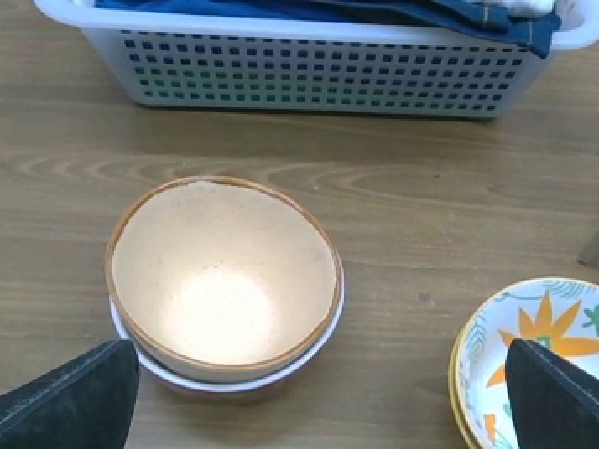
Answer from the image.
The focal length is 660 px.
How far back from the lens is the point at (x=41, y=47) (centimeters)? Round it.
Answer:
about 52 centimeters
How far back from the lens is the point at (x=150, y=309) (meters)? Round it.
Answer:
about 0.34 meters
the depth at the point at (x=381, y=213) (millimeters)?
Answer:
about 438 millimeters
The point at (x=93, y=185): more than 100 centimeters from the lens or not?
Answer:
no
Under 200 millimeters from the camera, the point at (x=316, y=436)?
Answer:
no
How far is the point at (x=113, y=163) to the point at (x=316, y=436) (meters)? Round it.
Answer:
about 0.23 meters
